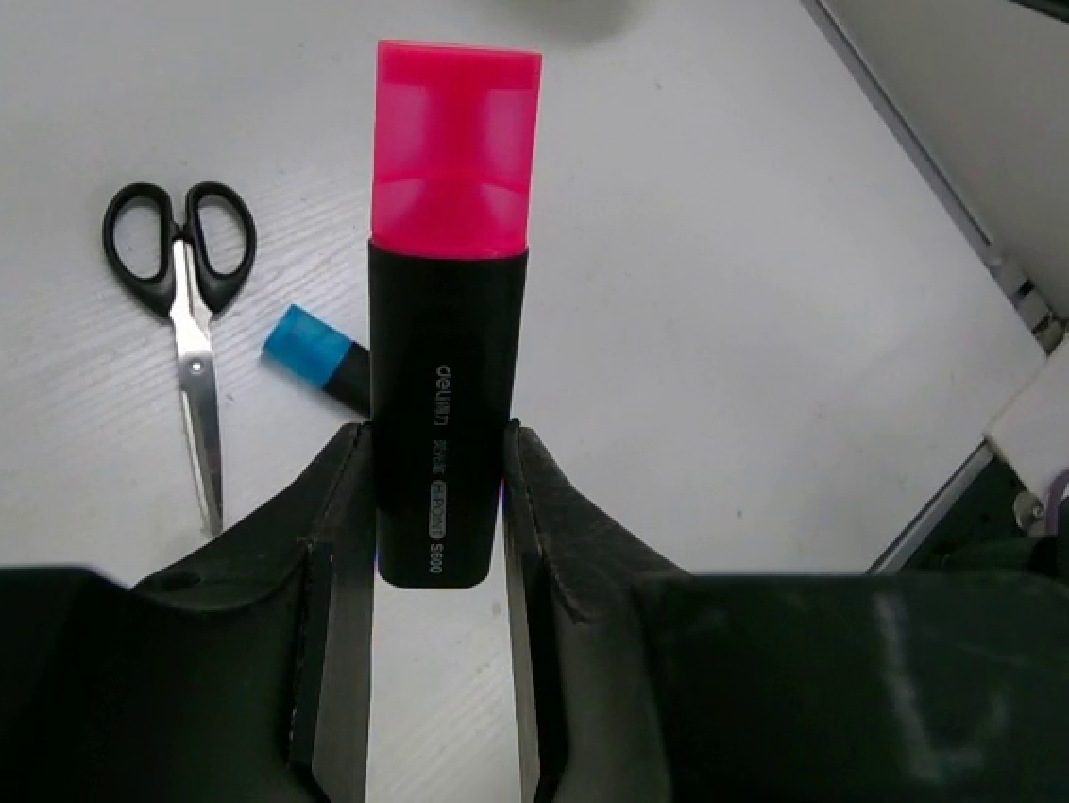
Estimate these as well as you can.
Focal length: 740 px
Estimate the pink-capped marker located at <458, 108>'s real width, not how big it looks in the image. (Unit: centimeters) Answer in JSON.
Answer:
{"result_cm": 2.6}
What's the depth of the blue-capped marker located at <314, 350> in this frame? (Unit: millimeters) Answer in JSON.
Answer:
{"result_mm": 322}
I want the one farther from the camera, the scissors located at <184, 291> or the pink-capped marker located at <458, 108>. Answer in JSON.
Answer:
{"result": "scissors"}
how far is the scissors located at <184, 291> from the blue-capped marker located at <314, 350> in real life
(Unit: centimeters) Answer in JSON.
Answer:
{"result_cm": 6.2}
